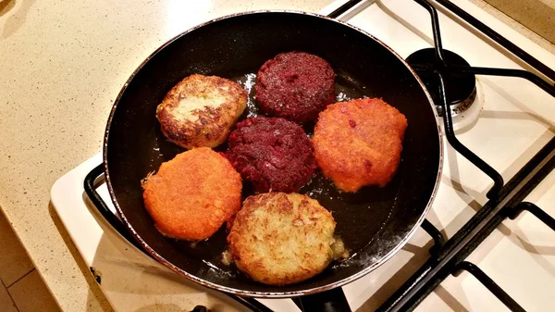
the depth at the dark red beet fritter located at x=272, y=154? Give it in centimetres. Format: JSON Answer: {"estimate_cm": 57.6}
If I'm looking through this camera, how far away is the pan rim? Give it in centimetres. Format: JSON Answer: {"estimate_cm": 49.9}
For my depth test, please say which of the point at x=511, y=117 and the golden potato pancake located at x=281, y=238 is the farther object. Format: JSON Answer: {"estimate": "point at x=511, y=117"}
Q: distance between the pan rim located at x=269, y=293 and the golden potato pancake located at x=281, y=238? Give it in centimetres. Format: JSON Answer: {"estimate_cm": 5.2}
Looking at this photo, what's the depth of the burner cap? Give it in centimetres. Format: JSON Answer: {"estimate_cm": 63.2}
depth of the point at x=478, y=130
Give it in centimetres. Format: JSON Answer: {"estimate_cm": 62.6}
